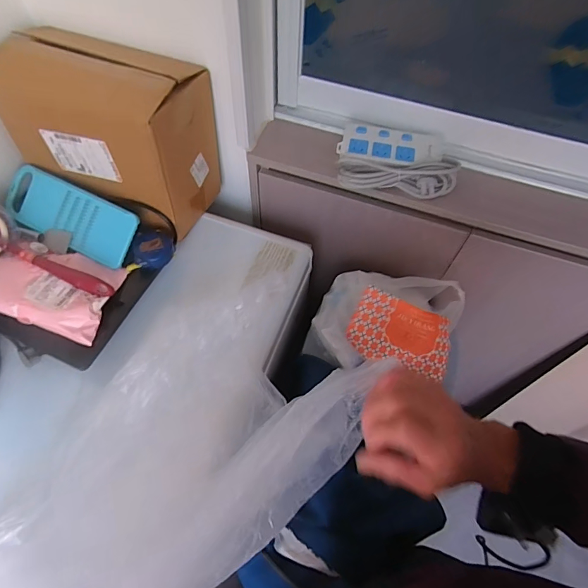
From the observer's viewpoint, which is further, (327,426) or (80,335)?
(80,335)

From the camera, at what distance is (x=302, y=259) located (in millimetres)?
780

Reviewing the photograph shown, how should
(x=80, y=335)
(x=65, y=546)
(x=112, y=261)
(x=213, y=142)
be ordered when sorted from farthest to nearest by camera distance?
(x=213, y=142) → (x=112, y=261) → (x=80, y=335) → (x=65, y=546)

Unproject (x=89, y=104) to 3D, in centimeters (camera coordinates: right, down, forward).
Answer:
(-32.4, -30.1, 64.3)

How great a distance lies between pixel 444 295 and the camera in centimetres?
81.5

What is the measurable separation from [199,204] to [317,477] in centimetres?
54.0

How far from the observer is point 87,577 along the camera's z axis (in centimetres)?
49.7

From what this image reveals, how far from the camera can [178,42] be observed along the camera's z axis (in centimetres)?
65.7

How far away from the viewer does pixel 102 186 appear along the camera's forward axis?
0.705m

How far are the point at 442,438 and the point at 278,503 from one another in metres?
0.214

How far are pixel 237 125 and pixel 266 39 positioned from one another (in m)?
0.145

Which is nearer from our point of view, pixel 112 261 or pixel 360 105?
pixel 112 261

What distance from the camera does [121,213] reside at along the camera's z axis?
2.236 feet

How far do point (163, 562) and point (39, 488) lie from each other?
189 millimetres

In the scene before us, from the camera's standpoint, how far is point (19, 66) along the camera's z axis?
0.626 meters

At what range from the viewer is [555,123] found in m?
0.707

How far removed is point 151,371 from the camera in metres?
0.599

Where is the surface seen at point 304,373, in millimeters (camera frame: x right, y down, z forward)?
(19, 151, 770)

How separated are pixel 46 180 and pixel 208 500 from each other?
0.600 metres

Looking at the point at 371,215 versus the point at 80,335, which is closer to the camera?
the point at 80,335

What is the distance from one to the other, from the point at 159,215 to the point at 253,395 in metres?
0.355

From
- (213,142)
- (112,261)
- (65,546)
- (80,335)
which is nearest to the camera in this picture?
(65,546)

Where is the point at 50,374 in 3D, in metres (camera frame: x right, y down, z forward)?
(-0.404, 0.133, 0.670)
